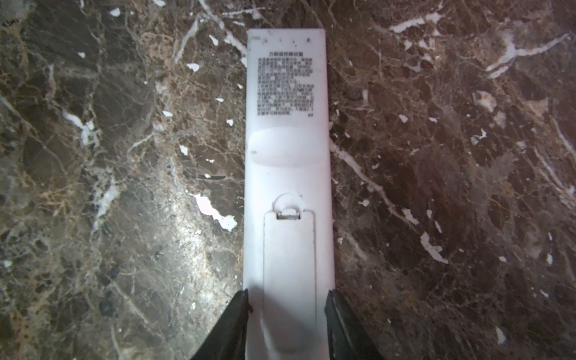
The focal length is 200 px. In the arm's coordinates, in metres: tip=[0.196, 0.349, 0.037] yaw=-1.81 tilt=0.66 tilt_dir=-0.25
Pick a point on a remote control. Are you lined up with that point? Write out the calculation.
Remote control: pixel (288, 174)
Where the gripper would land if lowered vertically: (283, 301)
Gap right in the image ≈ 0.002 m
Gap up in the image ≈ 0.058 m
Image right, in the arm's axes = (cos(yaw), sin(yaw)) = (cos(-1.81), sin(-1.81)) = (-0.237, -0.972)
Image up, in the arm's axes = (-sin(yaw), cos(yaw)) = (0.972, -0.237)
Move = gap right * image right + gap up * image up = 0.002 * (-0.237, -0.972) + 0.058 * (0.972, -0.237) = (0.056, -0.016) m
Target = tip + move = (0.196, 0.349) + (0.056, -0.016) = (0.252, 0.333) m
Length of the move = sqrt(0.056^2 + (-0.016)^2) = 0.058 m
Lined up (within 0.02 m)? 0.058 >= 0.02, so no
